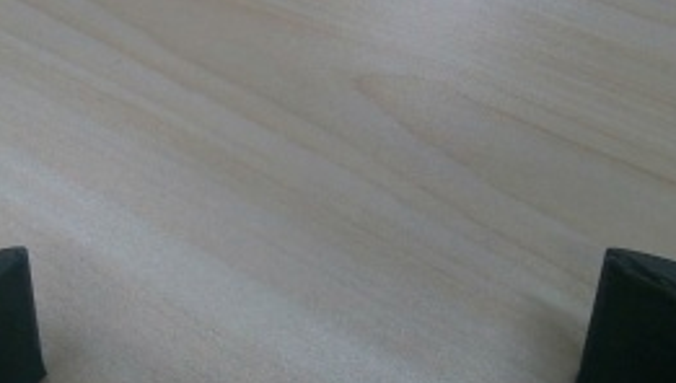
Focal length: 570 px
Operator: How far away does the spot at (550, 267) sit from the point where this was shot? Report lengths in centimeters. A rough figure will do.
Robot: 11 cm.
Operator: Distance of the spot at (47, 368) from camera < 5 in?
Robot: Yes.
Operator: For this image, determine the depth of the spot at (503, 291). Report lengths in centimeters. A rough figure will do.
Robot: 11 cm.
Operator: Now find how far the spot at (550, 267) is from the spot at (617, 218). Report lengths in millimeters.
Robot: 19 mm.
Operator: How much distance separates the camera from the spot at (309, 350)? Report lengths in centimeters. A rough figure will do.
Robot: 10 cm.
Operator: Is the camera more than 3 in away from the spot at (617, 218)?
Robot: Yes.
